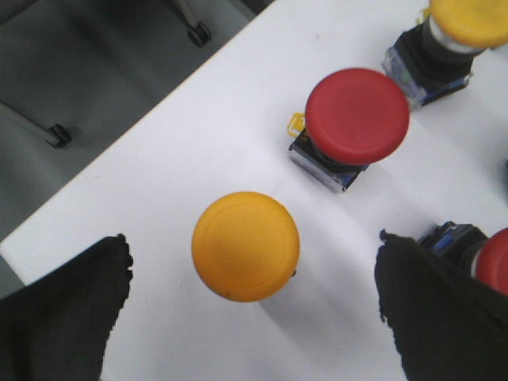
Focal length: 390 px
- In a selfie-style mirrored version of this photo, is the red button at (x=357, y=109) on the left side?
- yes
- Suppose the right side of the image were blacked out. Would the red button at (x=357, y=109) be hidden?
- yes
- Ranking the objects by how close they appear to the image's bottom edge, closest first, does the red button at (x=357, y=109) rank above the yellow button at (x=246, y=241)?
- no
